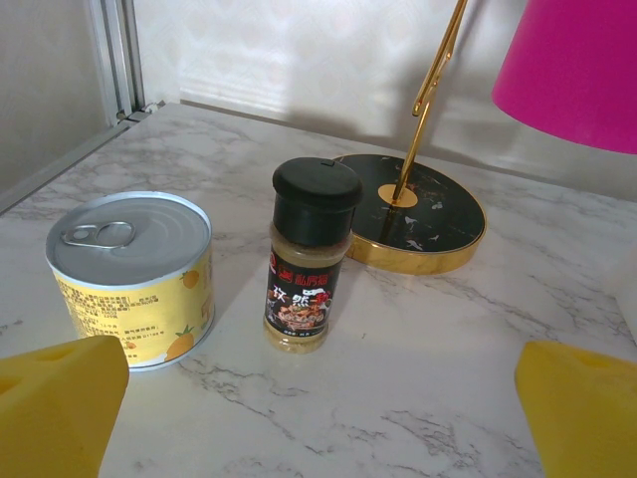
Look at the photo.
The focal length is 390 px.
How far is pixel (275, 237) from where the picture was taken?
~18.5 cm
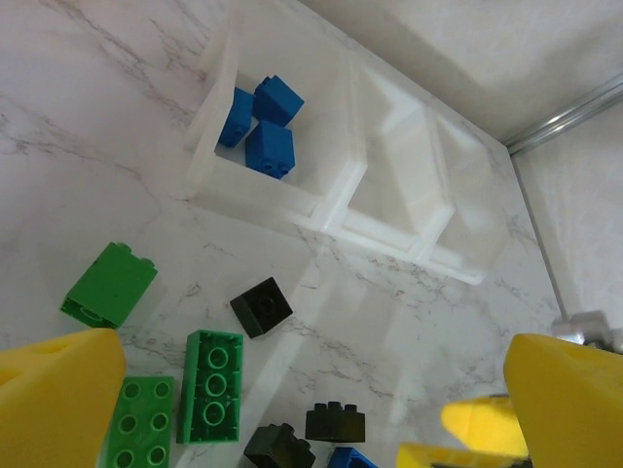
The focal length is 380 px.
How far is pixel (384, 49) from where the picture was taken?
~61.3 cm
